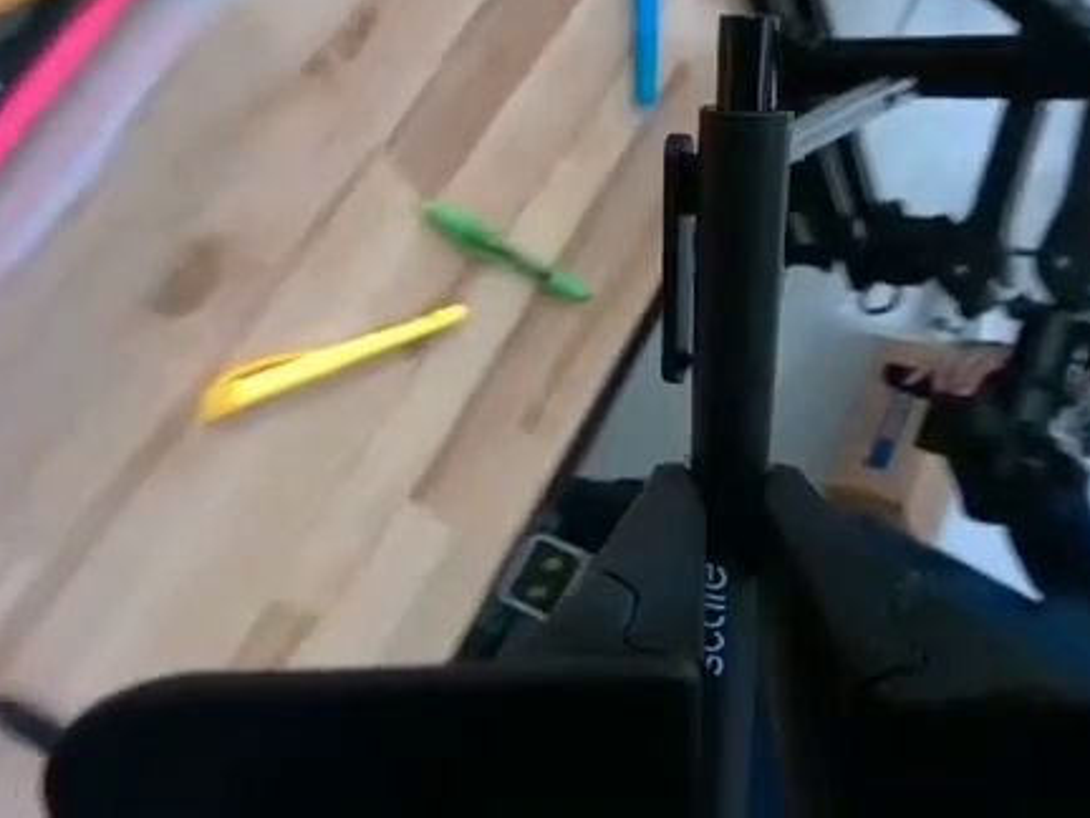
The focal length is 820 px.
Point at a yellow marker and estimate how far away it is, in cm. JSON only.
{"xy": [268, 377], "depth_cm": 34.0}
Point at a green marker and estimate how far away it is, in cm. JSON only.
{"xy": [457, 223], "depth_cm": 41.0}
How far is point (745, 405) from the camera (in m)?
0.096
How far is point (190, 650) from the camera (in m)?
0.343
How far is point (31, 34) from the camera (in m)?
0.251
